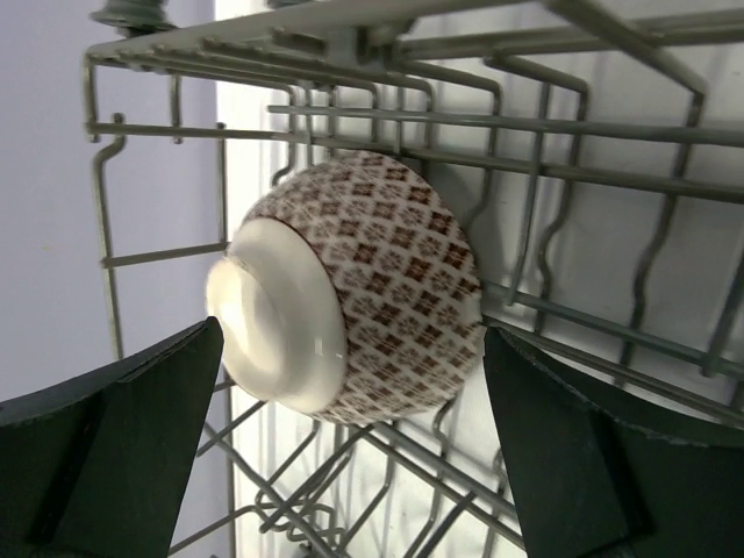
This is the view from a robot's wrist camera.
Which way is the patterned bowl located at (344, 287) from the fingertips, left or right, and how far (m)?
0.002 m to the left.

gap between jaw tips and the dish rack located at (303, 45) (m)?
Roughly 0.087 m.

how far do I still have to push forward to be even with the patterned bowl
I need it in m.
Roughly 0.008 m.

